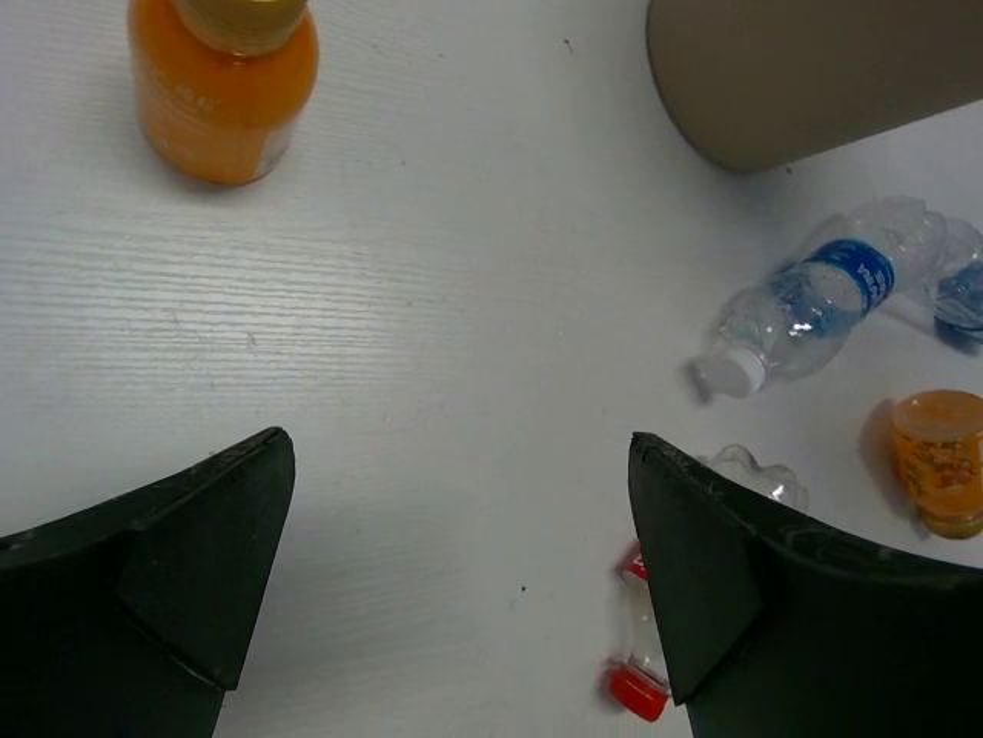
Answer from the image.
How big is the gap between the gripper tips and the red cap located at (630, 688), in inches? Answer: Distance is 10.1 inches.
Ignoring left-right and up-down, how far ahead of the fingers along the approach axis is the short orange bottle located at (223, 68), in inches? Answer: 4.6 inches or so.
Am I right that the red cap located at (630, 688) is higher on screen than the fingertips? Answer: No.
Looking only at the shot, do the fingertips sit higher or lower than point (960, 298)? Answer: The fingertips are lower in the shot.
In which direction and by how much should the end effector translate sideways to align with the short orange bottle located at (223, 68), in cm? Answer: Best guess: 7.8 centimetres left.
